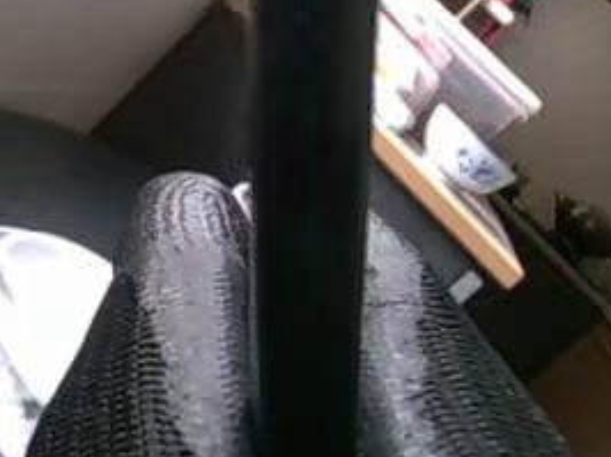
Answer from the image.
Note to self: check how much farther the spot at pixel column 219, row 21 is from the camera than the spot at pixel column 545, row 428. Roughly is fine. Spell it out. thirty-two inches
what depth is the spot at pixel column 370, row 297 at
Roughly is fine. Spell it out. three inches
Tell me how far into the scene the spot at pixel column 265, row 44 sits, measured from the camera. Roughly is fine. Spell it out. two inches
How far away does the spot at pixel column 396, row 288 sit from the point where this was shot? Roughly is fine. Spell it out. three inches
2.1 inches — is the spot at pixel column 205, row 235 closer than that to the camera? no
